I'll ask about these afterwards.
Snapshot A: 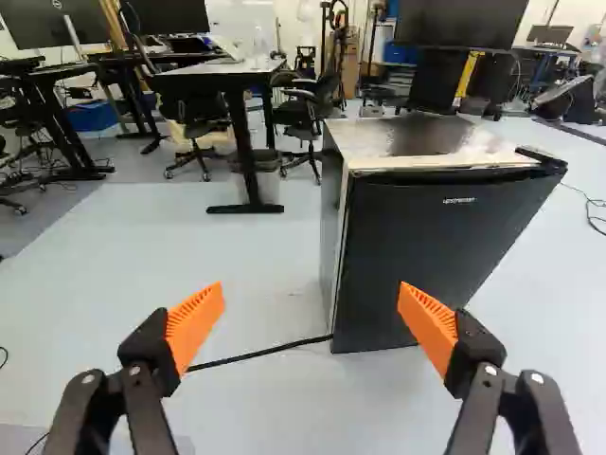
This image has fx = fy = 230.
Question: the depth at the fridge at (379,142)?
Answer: approximately 0.56 m

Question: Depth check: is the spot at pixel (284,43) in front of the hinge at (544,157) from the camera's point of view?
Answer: no

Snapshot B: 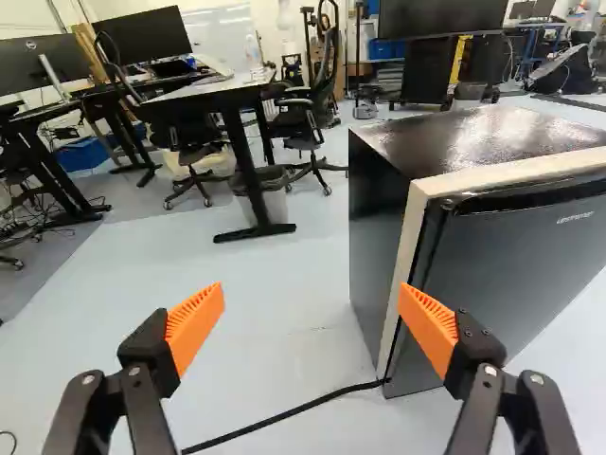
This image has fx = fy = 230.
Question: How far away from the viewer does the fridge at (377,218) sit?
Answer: approximately 0.52 m

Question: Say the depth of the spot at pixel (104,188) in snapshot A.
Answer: approximately 1.92 m

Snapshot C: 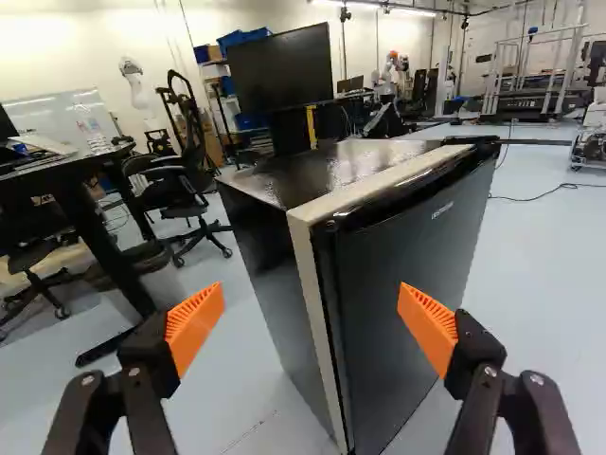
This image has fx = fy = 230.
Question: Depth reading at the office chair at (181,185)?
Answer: approximately 1.43 m

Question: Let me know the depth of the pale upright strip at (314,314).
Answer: approximately 0.36 m

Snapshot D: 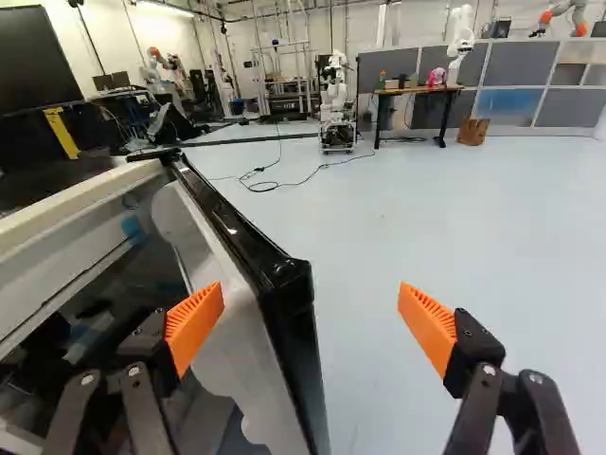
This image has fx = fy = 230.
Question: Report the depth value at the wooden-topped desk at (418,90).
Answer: approximately 2.90 m

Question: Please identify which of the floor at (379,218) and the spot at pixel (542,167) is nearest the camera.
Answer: the floor at (379,218)

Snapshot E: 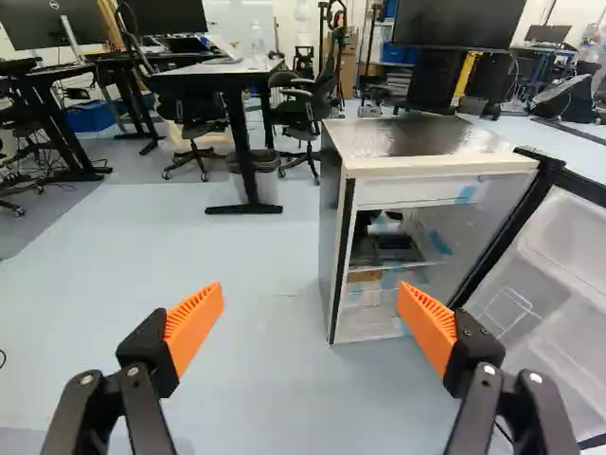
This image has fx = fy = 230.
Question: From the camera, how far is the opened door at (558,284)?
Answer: approximately 0.47 m

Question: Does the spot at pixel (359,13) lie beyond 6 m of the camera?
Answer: no

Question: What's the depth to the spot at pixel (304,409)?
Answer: approximately 0.78 m

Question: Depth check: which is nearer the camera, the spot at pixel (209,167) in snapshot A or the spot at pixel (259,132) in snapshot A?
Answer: the spot at pixel (209,167) in snapshot A

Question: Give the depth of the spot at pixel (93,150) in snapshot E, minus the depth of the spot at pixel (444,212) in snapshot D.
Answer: 0.86 m

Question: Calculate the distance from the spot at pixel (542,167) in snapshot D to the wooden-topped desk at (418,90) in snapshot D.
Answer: approximately 1.67 m

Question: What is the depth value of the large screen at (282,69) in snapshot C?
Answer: approximately 2.84 m

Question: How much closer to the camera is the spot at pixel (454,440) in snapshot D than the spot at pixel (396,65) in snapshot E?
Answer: 4.00 m

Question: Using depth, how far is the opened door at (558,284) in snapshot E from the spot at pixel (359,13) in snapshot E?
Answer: approximately 5.26 m

